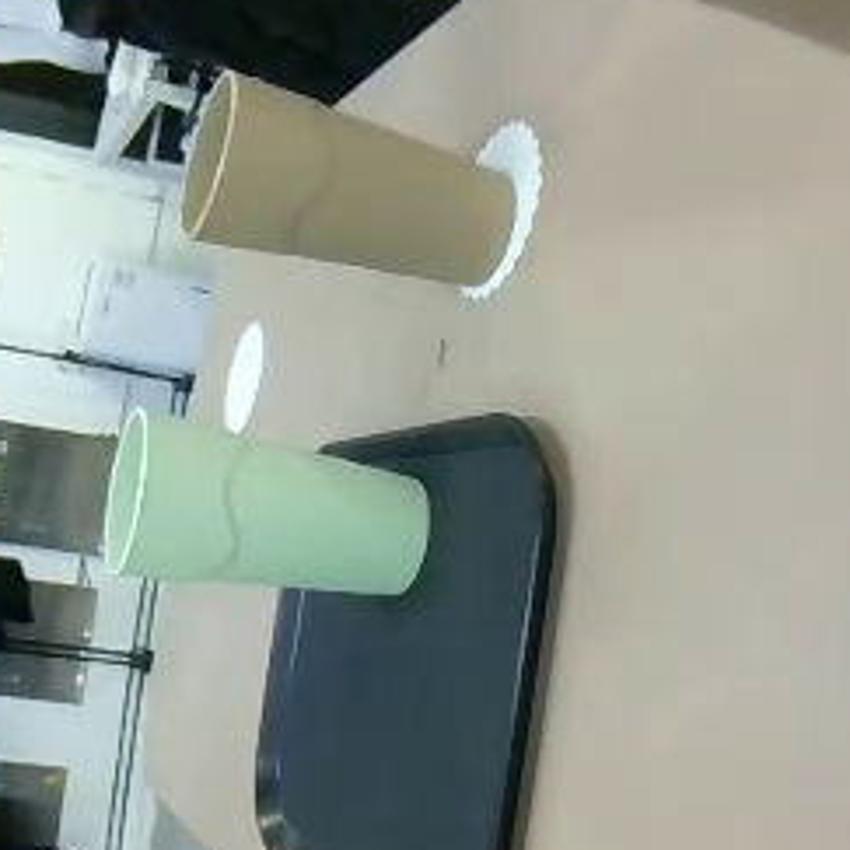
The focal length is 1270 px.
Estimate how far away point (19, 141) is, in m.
4.35
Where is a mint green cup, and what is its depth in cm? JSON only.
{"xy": [208, 501], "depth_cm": 60.9}
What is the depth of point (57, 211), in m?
4.40
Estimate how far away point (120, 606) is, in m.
4.36
